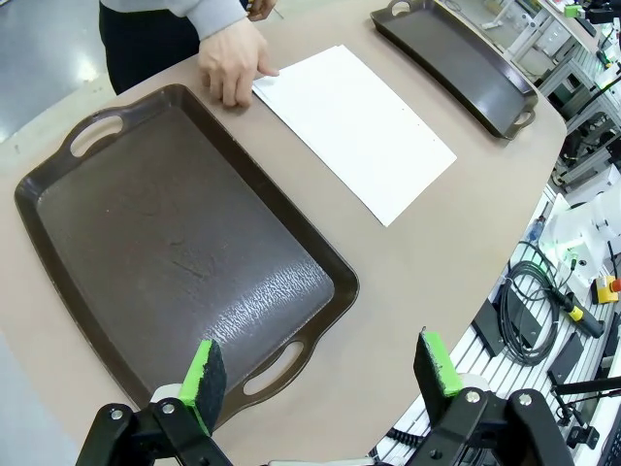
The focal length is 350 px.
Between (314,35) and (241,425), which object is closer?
(241,425)

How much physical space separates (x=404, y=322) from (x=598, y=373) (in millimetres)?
747

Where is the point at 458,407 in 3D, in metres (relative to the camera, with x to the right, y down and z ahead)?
(0.040, 0.046, 0.082)

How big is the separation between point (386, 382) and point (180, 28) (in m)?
0.69

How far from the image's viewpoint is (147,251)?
15.06 inches

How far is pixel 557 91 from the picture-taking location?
6.516 feet

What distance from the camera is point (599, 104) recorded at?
134.1cm

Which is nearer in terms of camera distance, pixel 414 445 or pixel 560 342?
pixel 414 445

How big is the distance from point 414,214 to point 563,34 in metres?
3.51

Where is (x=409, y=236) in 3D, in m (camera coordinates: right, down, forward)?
(0.141, -0.002, 0.485)

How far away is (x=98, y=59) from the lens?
1453 mm

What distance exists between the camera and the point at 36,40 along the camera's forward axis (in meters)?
1.40

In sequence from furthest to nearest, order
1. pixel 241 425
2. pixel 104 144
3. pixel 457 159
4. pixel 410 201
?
pixel 457 159 → pixel 410 201 → pixel 104 144 → pixel 241 425

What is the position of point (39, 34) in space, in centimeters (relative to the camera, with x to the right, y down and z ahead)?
(-167.7, -125.7, 141.9)

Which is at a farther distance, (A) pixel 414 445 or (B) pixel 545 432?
(A) pixel 414 445

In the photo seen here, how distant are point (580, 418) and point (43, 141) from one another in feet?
7.10

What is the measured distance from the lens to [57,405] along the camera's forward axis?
29.7cm

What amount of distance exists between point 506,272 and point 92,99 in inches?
70.58

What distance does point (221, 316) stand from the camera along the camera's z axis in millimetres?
382

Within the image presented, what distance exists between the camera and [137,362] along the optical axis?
340mm

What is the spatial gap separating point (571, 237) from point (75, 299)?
0.98 m

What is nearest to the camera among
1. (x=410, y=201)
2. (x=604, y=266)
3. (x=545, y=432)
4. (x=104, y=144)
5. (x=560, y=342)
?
(x=545, y=432)

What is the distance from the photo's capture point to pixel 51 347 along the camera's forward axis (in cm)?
31.8
